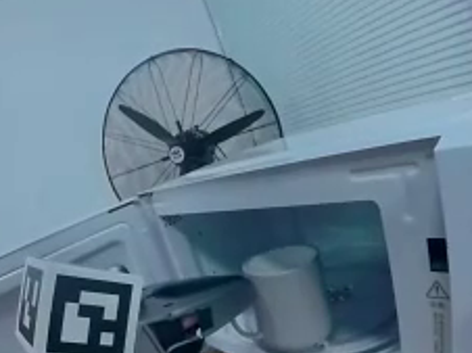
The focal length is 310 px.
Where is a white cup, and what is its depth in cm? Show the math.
Location: (287, 276)
Endpoints: (256, 308), (325, 290)
Size in pixels = √((325 - 256)² + (308 - 290)²) = 71 px
Real size ≈ 7.0 cm
Distance = focal length · real size / size in pixels = 310 · 7.0 / 71 = 30.6 cm
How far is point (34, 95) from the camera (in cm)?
132.4
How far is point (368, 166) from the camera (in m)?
0.173
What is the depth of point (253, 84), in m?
1.043
